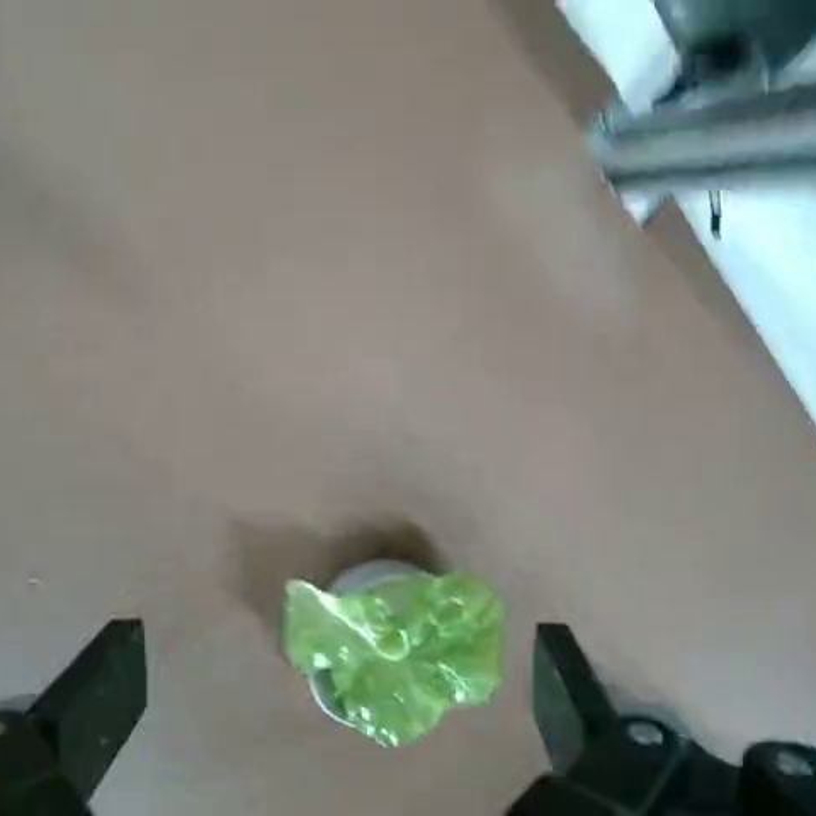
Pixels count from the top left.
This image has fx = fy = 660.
the lettuce left-right relation to gripper: Right
axial distance tip to the lettuce: 9.5 in
Wrist camera up/down from the tool axis toward the lettuce: Down
